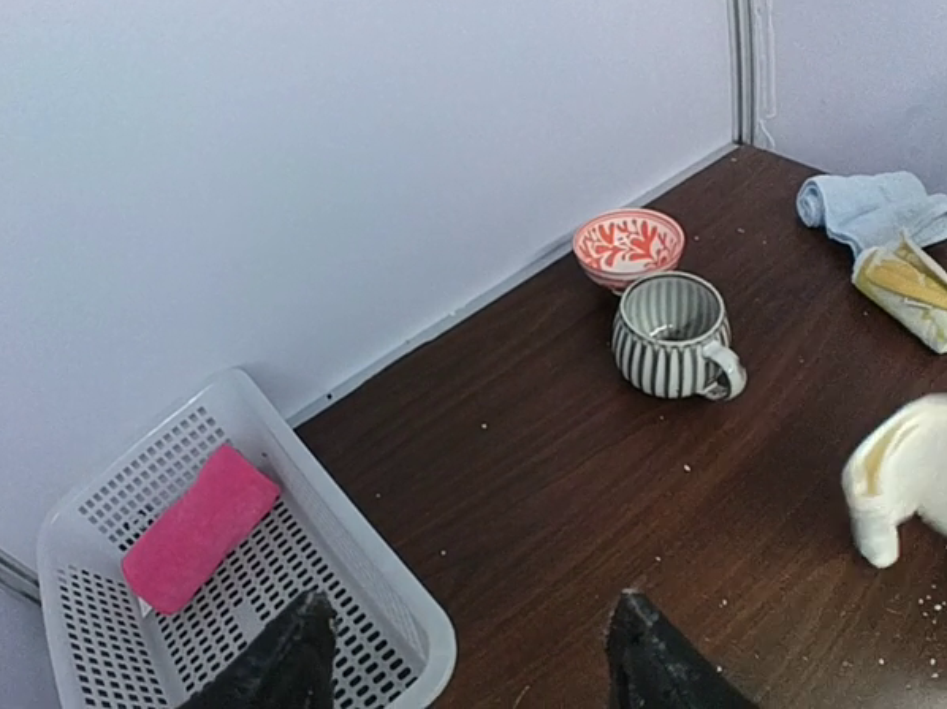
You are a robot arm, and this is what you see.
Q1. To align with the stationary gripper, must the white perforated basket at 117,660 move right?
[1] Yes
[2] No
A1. 1

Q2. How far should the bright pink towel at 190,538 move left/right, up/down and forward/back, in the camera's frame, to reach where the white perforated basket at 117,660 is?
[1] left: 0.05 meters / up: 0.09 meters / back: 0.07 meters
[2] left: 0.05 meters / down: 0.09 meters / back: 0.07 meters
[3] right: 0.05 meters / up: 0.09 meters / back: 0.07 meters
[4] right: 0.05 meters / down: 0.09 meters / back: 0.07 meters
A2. 2

